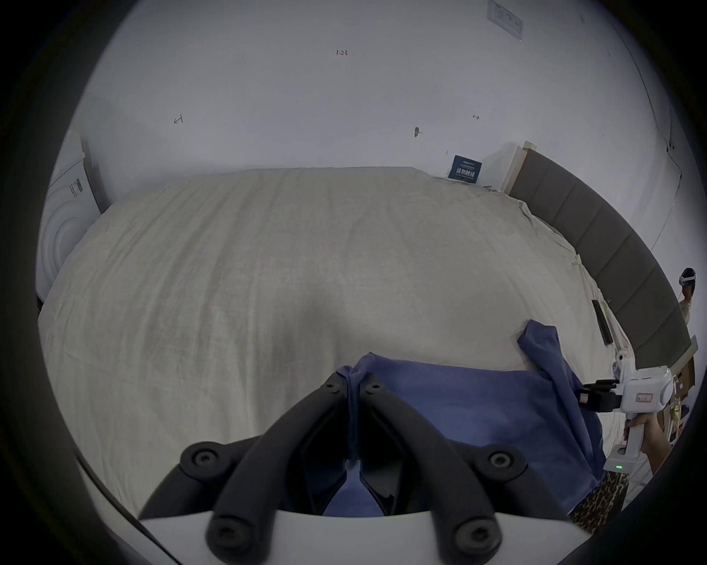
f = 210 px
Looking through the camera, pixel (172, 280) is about 275 millimeters away.
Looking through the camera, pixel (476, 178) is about 871 millimeters away.
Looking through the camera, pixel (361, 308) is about 294 millimeters away.
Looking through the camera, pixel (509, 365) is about 254 millimeters away.
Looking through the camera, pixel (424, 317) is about 297 millimeters away.
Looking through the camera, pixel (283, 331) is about 256 millimeters away.
